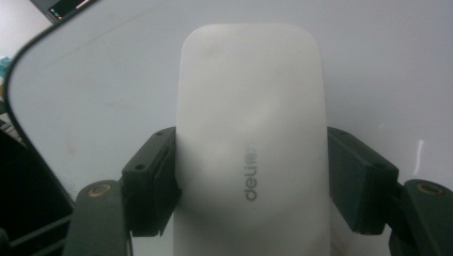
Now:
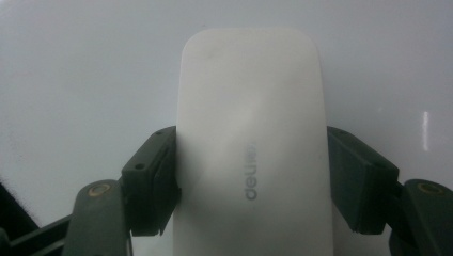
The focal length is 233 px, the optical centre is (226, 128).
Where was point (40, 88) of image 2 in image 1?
[139, 125]
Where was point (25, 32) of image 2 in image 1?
[127, 56]
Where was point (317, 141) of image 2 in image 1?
moved
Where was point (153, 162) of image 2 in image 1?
on the gripper
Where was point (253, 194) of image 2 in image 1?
moved
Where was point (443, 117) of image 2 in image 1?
out of view
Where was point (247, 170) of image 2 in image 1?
moved
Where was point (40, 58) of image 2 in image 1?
[142, 90]
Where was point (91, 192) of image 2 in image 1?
on the gripper
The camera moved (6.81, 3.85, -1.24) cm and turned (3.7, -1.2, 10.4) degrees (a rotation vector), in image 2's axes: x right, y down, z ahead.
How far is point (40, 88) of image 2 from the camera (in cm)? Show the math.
In image 1: (139, 125)
Lens distortion: small
Corrected for the turn = (139, 125) rotated by (-3.7, 1.2, -10.4) degrees = (146, 155)
Disparity in x = 146 − 40 = 106 px
Pixels from centre = 146 − 226 = -80 px
Depth = (focal length × move right − pixels from centre × move ahead) / disparity = (233 × 6.81 − (-80) × (-1.24)) / 106 = (1586.73 − 99.2) / 106 = 1487.53 / 106 = 14.0 cm
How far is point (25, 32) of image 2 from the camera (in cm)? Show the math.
In image 1: (127, 56)
Lens distortion: small
Corrected for the turn = (127, 56) rotated by (-3.7, 1.2, -10.4) degrees = (124, 91)
Disparity in x = 124 − 25 = 99 px
Pixels from centre = 124 − 226 = -102 px
Depth = (focal length × move right − pixels from centre × move ahead) / disparity = (233 × 6.81 − (-102) × (-1.24)) / 99 = (1586.73 − 126.48) / 99 = 1460.25 / 99 = 14.8 cm
